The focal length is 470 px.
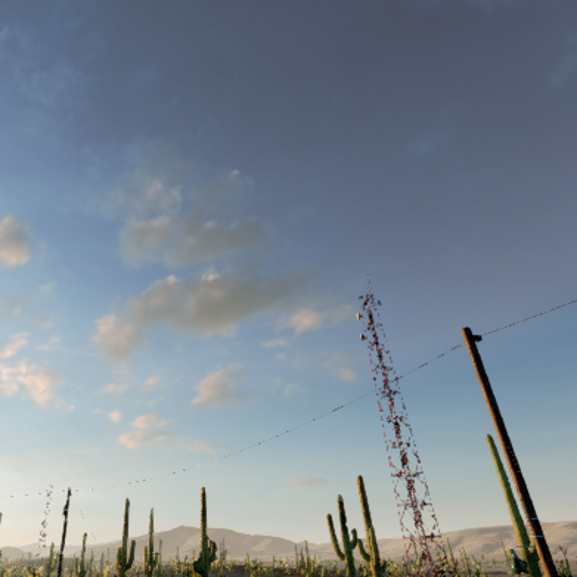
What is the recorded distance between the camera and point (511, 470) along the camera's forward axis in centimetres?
1100

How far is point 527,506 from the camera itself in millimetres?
10618

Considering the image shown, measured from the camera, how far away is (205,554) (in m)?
41.2

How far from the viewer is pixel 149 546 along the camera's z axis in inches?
2140

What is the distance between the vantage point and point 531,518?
10506 millimetres
